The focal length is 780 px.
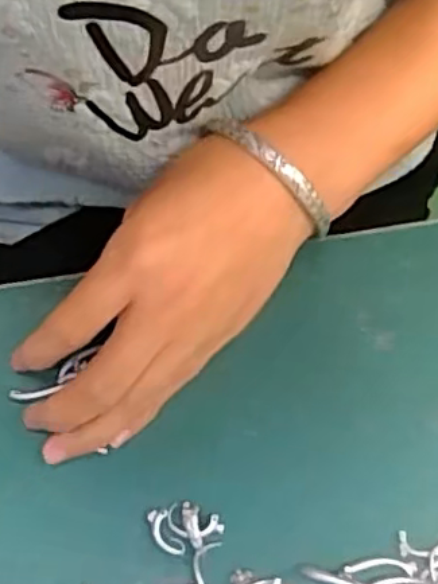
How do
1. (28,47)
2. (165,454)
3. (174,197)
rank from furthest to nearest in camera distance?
(165,454)
(174,197)
(28,47)

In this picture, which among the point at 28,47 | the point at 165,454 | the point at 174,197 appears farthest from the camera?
the point at 165,454

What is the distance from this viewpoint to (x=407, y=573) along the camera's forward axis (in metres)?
0.296

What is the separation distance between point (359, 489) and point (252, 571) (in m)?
0.051

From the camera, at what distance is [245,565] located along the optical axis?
0.966ft

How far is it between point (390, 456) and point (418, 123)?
0.133 meters

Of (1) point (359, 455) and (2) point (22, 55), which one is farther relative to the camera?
(1) point (359, 455)

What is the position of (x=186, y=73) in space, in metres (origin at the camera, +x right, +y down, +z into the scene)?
(-0.011, -0.073, 0.260)

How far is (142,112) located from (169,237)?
4.7cm

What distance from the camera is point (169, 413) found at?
12.02 inches

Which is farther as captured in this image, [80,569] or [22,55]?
[80,569]

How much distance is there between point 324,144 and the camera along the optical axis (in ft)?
0.974

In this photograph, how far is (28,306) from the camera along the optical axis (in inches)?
12.69

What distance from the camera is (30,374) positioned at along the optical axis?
0.313 m

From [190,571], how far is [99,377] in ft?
0.271

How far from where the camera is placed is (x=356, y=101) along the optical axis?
11.88 inches

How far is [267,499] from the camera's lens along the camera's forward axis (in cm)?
30.0

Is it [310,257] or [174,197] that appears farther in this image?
[310,257]

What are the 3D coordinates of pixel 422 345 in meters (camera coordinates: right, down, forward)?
(0.083, 0.022, 0.322)

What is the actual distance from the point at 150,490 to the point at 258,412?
0.051 metres

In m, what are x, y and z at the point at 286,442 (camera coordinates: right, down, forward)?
(0.026, 0.058, 0.307)

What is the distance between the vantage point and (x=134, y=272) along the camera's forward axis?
0.269 metres

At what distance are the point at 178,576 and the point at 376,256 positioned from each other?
0.151 m
